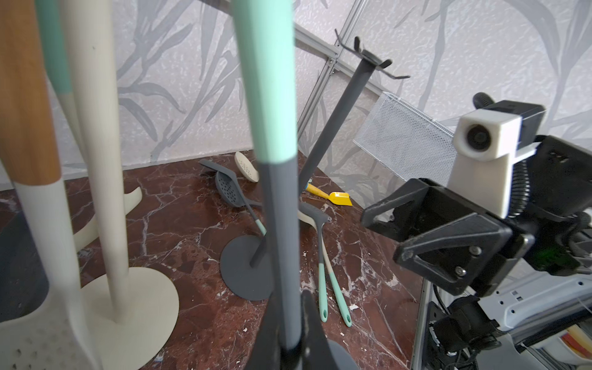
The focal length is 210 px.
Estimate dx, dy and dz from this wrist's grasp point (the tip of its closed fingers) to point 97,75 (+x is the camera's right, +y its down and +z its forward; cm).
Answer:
(-10.3, -10.4, 1.3)

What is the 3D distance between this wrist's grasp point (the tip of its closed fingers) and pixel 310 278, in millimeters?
427

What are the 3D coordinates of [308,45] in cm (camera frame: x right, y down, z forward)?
(4.5, -42.0, 67.1)

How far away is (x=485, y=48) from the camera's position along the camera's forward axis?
23.48 inches

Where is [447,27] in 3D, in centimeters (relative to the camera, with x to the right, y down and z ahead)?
(46.7, -44.7, 63.4)

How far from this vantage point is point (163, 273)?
35.9cm

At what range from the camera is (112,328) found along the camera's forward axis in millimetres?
281

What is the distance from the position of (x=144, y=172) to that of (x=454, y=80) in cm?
91.6

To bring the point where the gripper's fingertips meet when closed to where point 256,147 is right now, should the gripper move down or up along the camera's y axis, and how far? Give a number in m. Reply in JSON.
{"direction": "up", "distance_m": 0.057}

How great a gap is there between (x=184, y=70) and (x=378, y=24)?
0.671m

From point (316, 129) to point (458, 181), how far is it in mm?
790

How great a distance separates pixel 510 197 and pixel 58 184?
0.312 m

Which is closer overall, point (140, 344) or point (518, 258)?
point (518, 258)

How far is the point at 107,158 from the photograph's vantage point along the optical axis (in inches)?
5.42

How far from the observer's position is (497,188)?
17.3cm

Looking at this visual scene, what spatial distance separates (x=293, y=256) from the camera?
50 millimetres

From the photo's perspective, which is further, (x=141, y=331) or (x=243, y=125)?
(x=243, y=125)

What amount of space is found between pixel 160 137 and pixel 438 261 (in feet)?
1.982

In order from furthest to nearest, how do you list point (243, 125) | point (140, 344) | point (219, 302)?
point (243, 125) > point (219, 302) > point (140, 344)

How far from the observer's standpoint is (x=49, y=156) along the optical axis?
95 mm

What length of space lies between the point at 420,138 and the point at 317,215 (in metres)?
0.454

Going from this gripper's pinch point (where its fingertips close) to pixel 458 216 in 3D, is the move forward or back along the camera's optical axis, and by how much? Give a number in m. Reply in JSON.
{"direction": "forward", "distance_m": 0.092}

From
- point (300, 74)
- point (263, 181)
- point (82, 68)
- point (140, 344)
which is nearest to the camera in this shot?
point (263, 181)

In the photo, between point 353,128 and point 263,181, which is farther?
point 353,128

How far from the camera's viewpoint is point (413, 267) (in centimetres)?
16.6

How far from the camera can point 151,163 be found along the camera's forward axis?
0.533 meters

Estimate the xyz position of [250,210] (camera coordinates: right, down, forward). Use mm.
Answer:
(-109, 61, 511)
